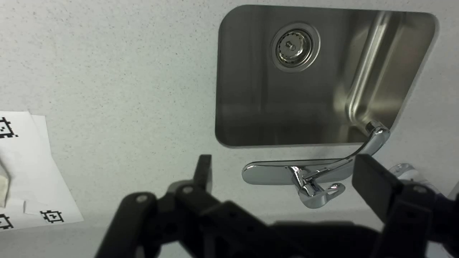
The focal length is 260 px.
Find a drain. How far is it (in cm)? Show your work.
Pixel: (297, 39)
Edge pixels: (296, 23), (296, 71)
Size in the image = 71 - 23 = 48 px
Actual size ≈ 10.7 cm
Depth = focal length × actual size / size in the image = 260 × 10.7 / 48 = 58.0 cm
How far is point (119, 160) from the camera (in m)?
0.521
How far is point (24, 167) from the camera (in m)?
0.498
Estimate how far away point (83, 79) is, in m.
0.421
